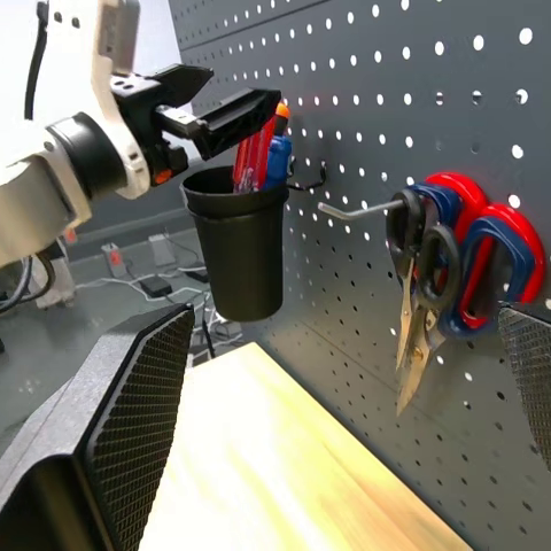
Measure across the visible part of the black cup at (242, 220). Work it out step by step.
Physical size ≈ 12.8 cm
Edges: (231, 166), (263, 318)
Size in the image = √((263 - 231)² + (318 - 166)²) = 155 px
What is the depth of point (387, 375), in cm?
36.1
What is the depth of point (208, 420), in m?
0.513
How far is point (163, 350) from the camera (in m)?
0.085
